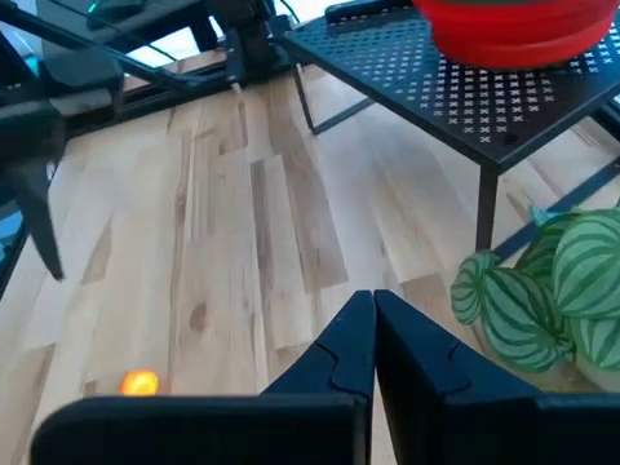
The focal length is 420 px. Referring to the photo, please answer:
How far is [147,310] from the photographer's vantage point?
44.6 centimetres

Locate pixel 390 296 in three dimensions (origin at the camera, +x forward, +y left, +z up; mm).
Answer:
(99, -19, -15)

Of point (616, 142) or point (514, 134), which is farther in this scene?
point (616, 142)

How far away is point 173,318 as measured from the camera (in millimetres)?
431

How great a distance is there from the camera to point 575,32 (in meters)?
0.284

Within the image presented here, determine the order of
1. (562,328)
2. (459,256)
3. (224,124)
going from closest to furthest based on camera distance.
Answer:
(562,328) < (459,256) < (224,124)

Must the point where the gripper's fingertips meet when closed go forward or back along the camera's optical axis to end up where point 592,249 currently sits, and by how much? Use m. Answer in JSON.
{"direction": "forward", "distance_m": 0.104}

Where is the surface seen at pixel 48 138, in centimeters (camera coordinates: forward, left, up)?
(21.5, 12.8, 4.6)

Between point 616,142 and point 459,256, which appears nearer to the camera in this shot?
point 459,256

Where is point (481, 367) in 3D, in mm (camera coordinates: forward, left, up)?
(64, -27, -21)

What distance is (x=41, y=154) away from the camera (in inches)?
8.28

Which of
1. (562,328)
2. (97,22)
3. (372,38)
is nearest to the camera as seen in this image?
(562,328)

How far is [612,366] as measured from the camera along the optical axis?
20.2 cm

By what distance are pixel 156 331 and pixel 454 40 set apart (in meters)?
0.376

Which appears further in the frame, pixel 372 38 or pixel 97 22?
pixel 97 22

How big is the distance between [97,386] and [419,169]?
39.6 cm

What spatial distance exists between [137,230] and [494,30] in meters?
0.449

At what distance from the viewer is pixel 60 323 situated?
1.530 feet

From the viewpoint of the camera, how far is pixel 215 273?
0.456 metres

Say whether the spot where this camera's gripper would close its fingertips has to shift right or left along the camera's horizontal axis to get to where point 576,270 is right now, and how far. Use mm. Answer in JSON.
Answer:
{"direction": "right", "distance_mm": 125}

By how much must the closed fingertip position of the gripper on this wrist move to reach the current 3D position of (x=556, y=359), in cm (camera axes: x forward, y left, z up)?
(12.5, -12.5, -5.6)

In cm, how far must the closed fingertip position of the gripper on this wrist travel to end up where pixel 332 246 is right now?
33.1

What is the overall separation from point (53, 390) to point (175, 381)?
12.7cm

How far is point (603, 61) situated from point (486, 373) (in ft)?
1.146

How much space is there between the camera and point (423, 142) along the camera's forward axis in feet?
1.669

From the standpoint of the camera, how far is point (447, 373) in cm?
6.2

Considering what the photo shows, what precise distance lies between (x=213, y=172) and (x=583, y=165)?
0.446m
